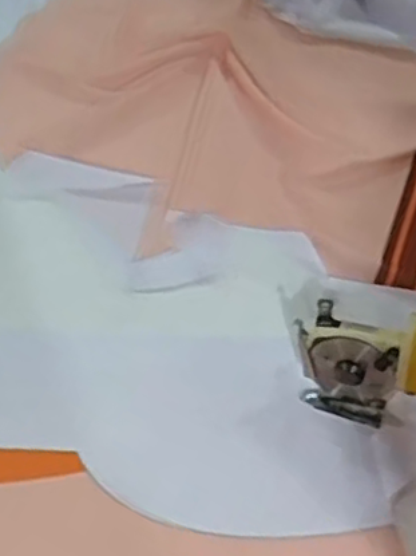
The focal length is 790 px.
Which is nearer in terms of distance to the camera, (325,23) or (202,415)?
(202,415)

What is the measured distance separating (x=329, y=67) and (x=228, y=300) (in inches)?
10.18

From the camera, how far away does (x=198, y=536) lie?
0.594 m

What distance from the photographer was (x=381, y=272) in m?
0.683

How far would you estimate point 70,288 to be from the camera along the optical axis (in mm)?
684

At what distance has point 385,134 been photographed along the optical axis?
734 mm

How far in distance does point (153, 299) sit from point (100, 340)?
0.057 meters

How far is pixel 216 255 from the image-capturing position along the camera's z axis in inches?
27.09

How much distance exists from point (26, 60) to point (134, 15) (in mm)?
119

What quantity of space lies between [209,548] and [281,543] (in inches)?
2.14

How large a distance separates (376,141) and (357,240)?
0.102 metres

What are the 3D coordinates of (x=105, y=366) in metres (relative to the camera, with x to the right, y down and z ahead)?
(-0.087, 0.075, 0.663)

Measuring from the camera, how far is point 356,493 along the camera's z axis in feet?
2.007

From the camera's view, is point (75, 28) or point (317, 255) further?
point (75, 28)

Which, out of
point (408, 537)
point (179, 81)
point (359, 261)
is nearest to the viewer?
point (408, 537)

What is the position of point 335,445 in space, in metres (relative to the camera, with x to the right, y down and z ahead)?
(0.100, 0.132, 0.629)

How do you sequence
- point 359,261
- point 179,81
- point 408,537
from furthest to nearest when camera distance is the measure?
point 179,81
point 359,261
point 408,537

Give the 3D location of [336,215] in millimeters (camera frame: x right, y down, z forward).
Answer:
(113, -55, 705)

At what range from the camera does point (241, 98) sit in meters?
0.743

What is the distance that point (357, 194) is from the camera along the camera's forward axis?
0.712 meters

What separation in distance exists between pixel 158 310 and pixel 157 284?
2.3cm

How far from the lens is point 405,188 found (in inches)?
28.15
